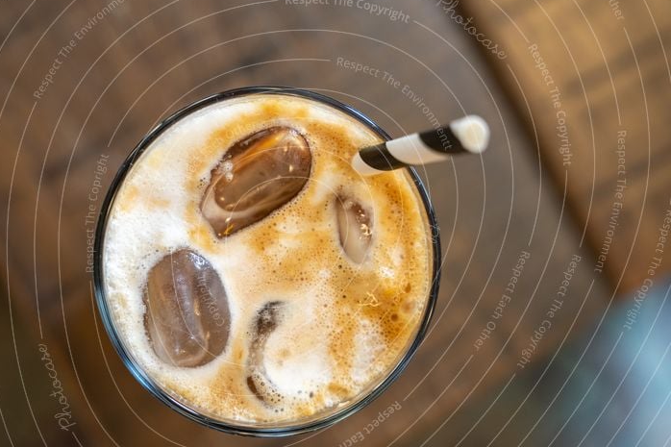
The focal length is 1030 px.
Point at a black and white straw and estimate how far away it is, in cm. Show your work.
Location: (424, 146)
Edges: (353, 165), (488, 130)
Size in pixels = √((488 - 353)² + (165 - 130)²) = 139 px
Real size ≈ 3.0 cm
Depth = focal length · real size / size in pixels = 1030 · 3.0 / 139 = 22.2 cm
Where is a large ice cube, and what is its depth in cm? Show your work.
Location: (186, 310)
Edges: (179, 250), (193, 365)
Size in pixels = √((193 - 179)² + (365 - 250)²) = 116 px
Real size ≈ 2.8 cm
Depth = focal length · real size / size in pixels = 1030 · 2.8 / 116 = 24.9 cm
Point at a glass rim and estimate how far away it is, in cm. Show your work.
Location: (174, 400)
Edges: (162, 120), (344, 417)
Size in pixels = √((344 - 162)² + (417 - 120)²) = 348 px
Real size ≈ 8.3 cm
Depth = focal length · real size / size in pixels = 1030 · 8.3 / 348 = 24.6 cm
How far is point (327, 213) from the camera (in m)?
0.245
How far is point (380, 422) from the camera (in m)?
0.272
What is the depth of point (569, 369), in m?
0.280
